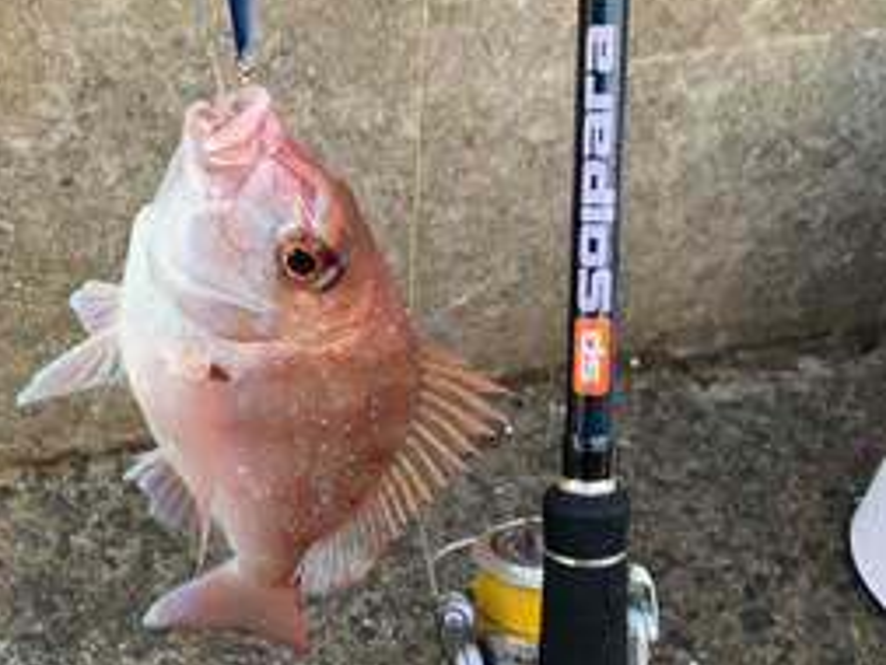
depth at the fish at x=267, y=372 ... 414 mm.
the fish dorsal fin at x=407, y=470 depth estimate ... 464 mm.
dist the fish dorsal fin at x=407, y=470 to the fish at x=267, y=372 ... 72 mm.
width of the fish dorsal fin at x=407, y=470 ... 18 mm.
the fish dorsal fin at x=407, y=470 overall length ... 90 mm.
